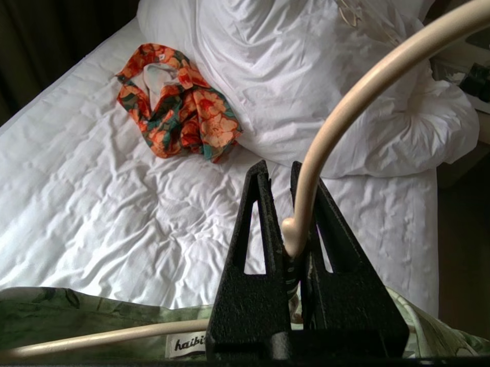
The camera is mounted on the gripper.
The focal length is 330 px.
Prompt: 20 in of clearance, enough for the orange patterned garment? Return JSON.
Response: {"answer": true}

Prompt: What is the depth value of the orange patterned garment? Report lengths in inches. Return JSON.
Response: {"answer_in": 33}

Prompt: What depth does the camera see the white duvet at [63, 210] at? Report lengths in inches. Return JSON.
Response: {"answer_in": 29}

